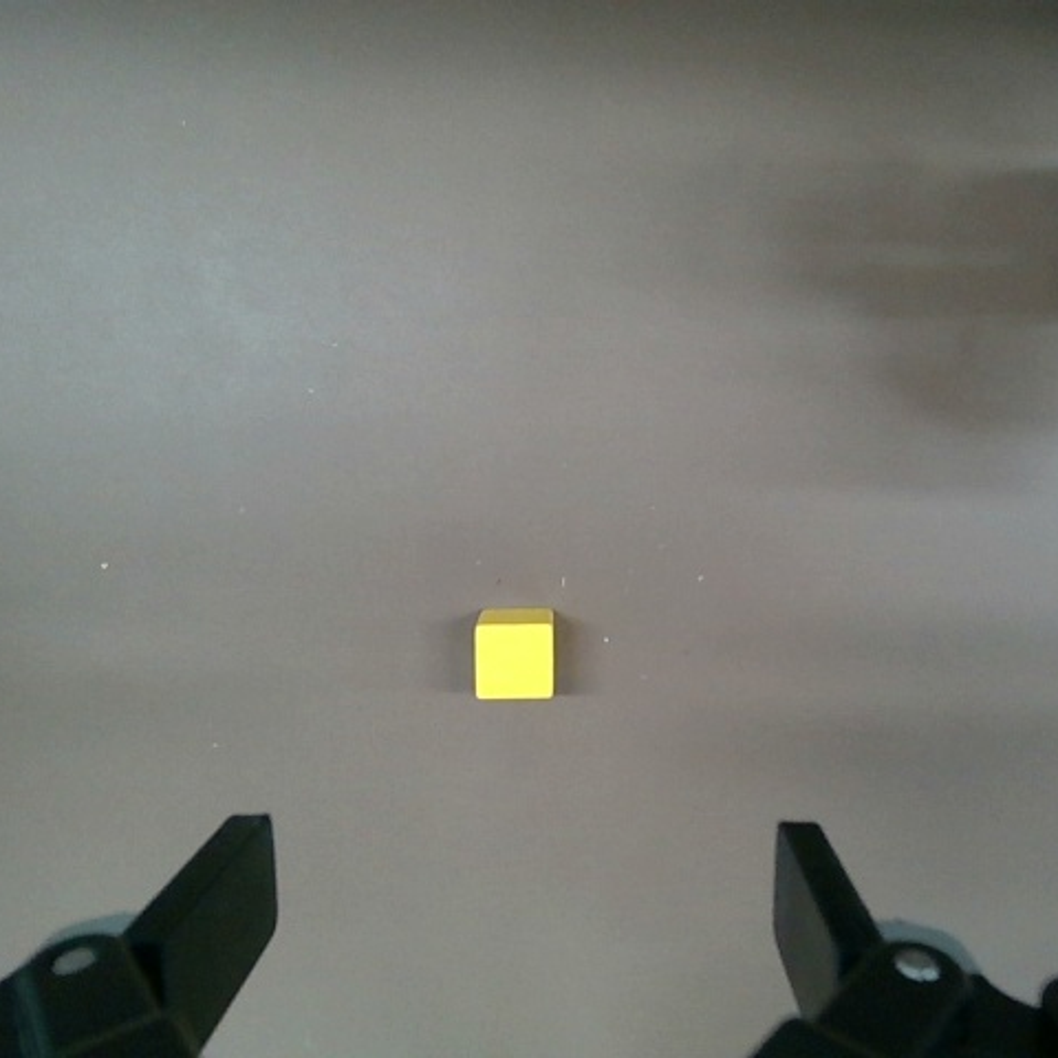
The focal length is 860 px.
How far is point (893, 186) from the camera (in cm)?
55.4
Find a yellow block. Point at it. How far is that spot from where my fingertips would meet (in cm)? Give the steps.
Where the fingertips would meet: pixel (533, 843), depth: about 16.4 cm
Yellow block: pixel (512, 640), depth: about 54.5 cm
Ahead = object depth - fingertip depth = 54.5 - 16.4 = 38.1 cm
Right of the fingertips: about -3.8 cm
Down from the fingertips: about 0.9 cm
Total distance = sqrt(ahead^2 + right^2 + down^2) = sqrt(38.1^2 + (-3.8)^2 + 0.9^2) = 38.3 cm
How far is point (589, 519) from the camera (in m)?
0.584
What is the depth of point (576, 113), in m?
0.551
